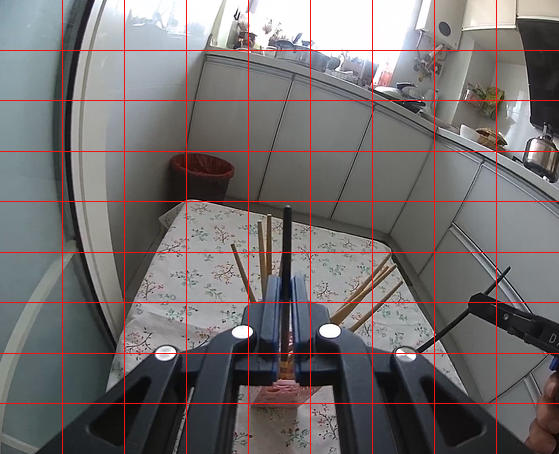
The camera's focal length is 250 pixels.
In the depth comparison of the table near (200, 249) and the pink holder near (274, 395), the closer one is the pink holder.
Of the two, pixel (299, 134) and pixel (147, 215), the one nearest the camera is pixel (147, 215).
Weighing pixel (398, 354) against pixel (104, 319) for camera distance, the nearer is pixel (398, 354).
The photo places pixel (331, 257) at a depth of fifty-nine centimetres.
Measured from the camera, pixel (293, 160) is one hundred twelve centimetres away.
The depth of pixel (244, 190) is one hundred nineteen centimetres.
